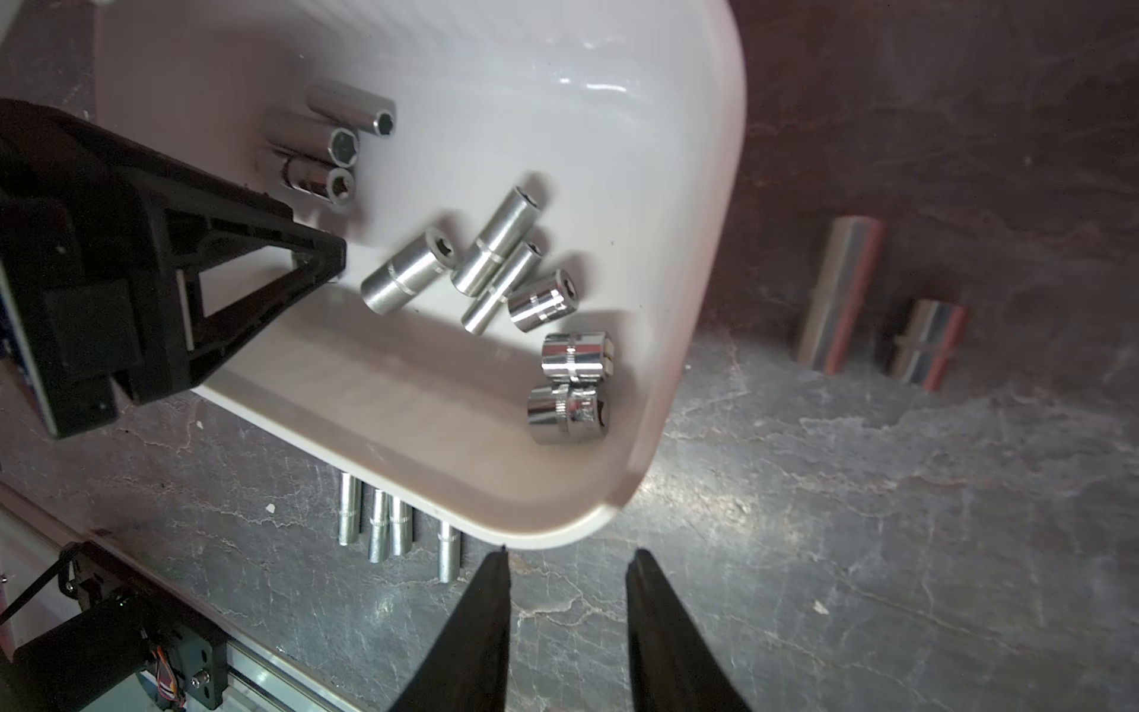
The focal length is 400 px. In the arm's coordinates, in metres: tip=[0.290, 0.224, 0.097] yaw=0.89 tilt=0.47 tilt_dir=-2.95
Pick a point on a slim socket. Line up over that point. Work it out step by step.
Slim socket: pixel (524, 260)
Spot straight below the gripper: (595, 520)
Error right in the image: about -0.049 m
Error up in the image: about 0.072 m
Image right, in the arm's axes = (cos(yaw), sin(yaw)) = (cos(0.89), sin(0.89)) = (0.629, 0.777)
Image up, in the arm's axes = (-sin(yaw), cos(yaw)) = (-0.777, 0.629)
Move = error right * image right + error up * image up = -0.049 * (0.629, 0.777) + 0.072 * (-0.777, 0.629) = (-0.087, 0.007) m
Target = tip + move = (0.290, 0.224) + (-0.087, 0.007) = (0.203, 0.231) m
Distance to move = sqrt((-0.087)^2 + 0.007^2) = 0.087 m
Lined up before moving (within 0.02 m)? 0.087 >= 0.02, so no
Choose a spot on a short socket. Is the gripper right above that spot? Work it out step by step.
Short socket: pixel (429, 258)
Spot straight below the gripper: (595, 520)
Error right in the image: about -0.095 m
Error up in the image: about 0.074 m
Image right, in the arm's axes = (cos(yaw), sin(yaw)) = (cos(0.89), sin(0.89)) = (0.629, 0.777)
Image up, in the arm's axes = (-sin(yaw), cos(yaw)) = (-0.777, 0.629)
Move = error right * image right + error up * image up = -0.095 * (0.629, 0.777) + 0.074 * (-0.777, 0.629) = (-0.117, -0.027) m
Target = tip + move = (0.290, 0.224) + (-0.117, -0.027) = (0.173, 0.197) m
Distance to move = sqrt((-0.117)^2 + (-0.027)^2) = 0.120 m
Lined up (within 0.02 m)? 0.120 >= 0.02, so no
